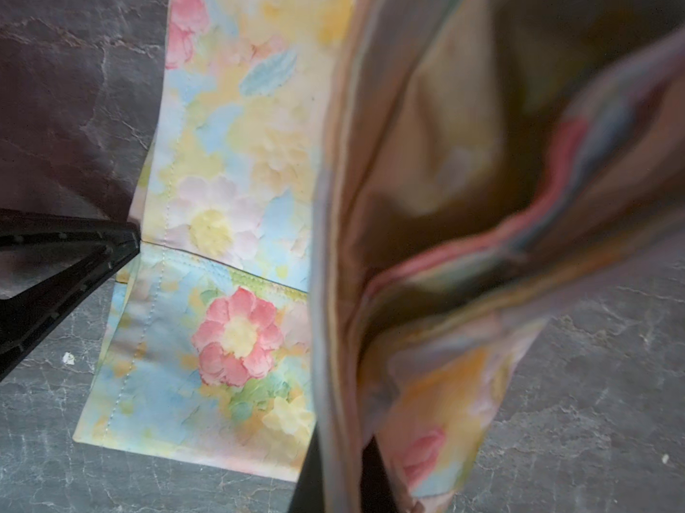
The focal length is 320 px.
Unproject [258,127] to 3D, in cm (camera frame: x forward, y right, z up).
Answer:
(15.6, -4.1, 5.9)

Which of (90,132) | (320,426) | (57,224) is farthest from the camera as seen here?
(90,132)

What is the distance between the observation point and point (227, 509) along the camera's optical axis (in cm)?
21.0

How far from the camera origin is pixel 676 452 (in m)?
0.214

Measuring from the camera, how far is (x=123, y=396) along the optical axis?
0.600ft

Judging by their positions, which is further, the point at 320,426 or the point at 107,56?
the point at 107,56

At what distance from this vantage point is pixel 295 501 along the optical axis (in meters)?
0.065

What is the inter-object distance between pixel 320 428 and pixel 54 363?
0.191 m

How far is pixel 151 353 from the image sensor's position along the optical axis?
175mm

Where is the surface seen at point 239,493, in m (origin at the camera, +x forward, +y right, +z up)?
(0.207, -0.065, -0.140)

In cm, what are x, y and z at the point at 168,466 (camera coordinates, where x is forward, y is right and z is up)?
(20.2, -10.8, -12.2)

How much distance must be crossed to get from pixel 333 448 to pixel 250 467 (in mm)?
150

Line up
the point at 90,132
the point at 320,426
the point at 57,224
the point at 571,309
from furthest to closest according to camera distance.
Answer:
the point at 571,309 > the point at 90,132 > the point at 57,224 > the point at 320,426

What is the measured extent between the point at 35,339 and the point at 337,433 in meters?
0.142

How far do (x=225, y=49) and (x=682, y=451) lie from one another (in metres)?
0.348

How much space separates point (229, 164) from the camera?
160mm

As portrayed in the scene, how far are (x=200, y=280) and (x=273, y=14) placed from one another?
0.127 m

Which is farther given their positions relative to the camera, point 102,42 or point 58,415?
point 58,415

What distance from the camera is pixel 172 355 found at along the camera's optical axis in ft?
0.576

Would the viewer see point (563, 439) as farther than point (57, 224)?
Yes

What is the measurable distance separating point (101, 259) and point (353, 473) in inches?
6.00

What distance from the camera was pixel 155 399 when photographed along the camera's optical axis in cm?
18.3

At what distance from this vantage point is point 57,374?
18.8 cm
